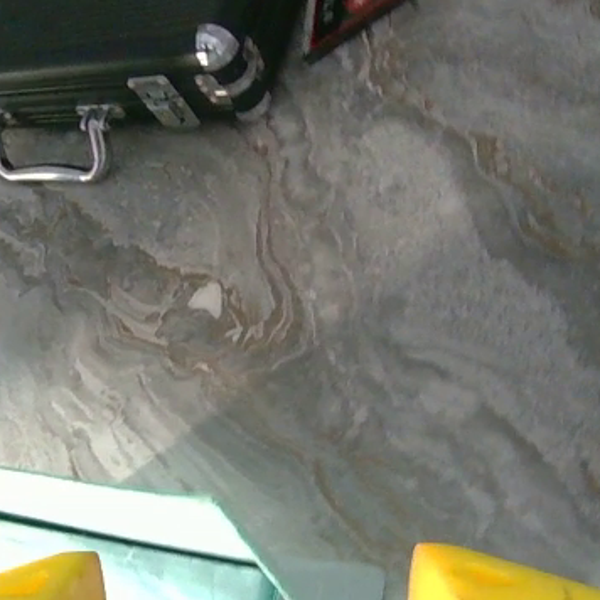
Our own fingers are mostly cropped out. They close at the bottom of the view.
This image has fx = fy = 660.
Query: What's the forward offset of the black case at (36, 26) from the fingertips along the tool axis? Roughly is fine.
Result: The black case at (36, 26): 0.36 m.
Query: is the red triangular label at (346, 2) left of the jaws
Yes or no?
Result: No
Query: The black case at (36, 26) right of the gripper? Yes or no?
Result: No
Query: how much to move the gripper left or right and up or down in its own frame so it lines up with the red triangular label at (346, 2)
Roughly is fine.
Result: Shift 0.05 m right and 0.08 m up.
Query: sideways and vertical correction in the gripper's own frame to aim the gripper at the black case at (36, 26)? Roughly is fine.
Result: It's 0.13 m left and 0.07 m up in the gripper's frame.
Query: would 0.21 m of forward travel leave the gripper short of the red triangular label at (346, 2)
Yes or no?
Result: Yes
